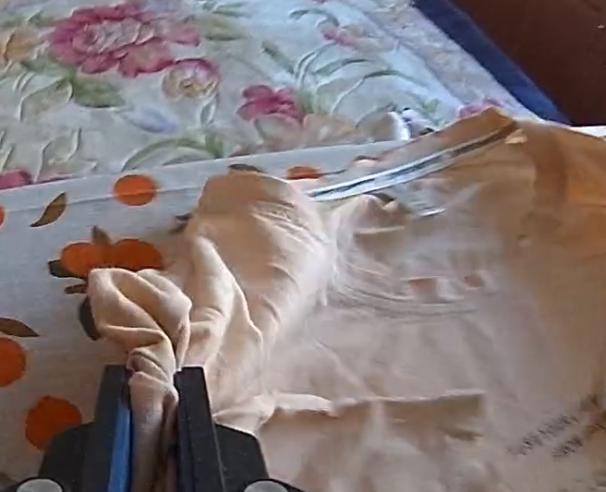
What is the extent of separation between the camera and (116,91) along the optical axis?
750mm

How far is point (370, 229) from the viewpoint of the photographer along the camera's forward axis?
27.7 centimetres

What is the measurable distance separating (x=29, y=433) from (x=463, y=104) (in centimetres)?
93.3

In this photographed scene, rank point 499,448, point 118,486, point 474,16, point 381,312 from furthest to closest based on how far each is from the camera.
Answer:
1. point 474,16
2. point 381,312
3. point 499,448
4. point 118,486

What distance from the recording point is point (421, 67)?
1033mm

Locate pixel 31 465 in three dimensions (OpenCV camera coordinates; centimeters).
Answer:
(-8.5, 7.3, 16.2)

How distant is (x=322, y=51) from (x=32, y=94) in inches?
19.83

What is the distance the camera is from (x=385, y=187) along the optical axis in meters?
0.299

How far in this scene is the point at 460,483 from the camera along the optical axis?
0.647 feet

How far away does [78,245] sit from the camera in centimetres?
23.0

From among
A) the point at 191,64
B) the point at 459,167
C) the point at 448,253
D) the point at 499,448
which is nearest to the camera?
the point at 499,448

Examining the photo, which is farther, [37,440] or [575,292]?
[575,292]

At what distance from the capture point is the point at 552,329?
26.3 cm

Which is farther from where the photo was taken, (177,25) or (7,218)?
(177,25)

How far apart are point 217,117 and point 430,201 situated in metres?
0.510

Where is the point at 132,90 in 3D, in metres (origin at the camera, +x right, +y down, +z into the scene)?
(-0.234, -0.223, 0.761)

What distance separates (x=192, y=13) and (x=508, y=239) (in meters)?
0.849

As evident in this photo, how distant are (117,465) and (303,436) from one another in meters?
0.118

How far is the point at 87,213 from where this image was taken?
0.244 meters

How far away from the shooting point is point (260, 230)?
0.761ft

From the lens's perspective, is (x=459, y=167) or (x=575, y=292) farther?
(x=459, y=167)

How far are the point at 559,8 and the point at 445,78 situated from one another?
2.522 ft

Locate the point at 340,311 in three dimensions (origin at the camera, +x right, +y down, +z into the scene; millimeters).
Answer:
(16, 27, 241)
